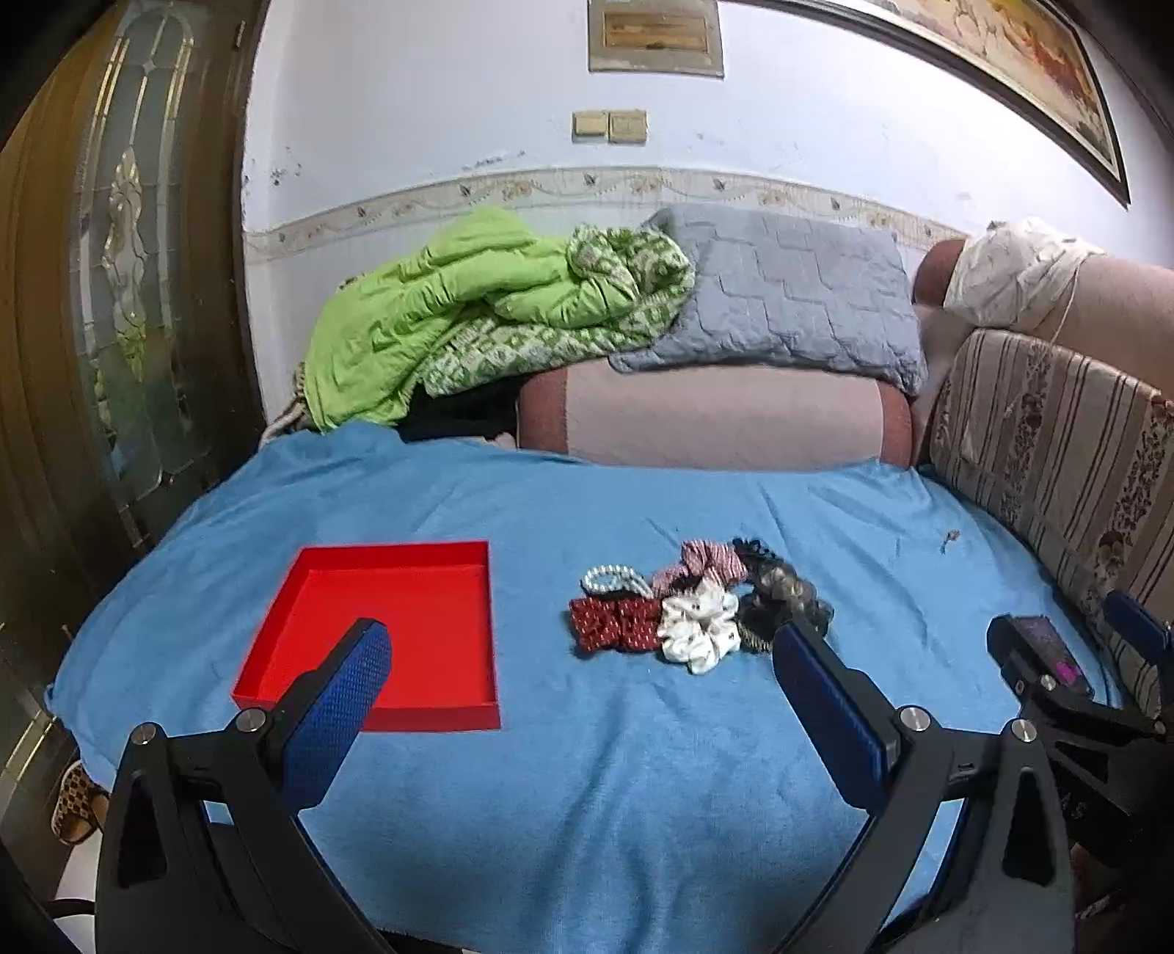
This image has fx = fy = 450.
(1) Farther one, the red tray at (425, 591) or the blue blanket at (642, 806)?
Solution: The red tray
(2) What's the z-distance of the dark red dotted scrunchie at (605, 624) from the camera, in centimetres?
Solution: 39.0 centimetres
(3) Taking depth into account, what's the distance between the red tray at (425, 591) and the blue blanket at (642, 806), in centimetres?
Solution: 31.5 centimetres
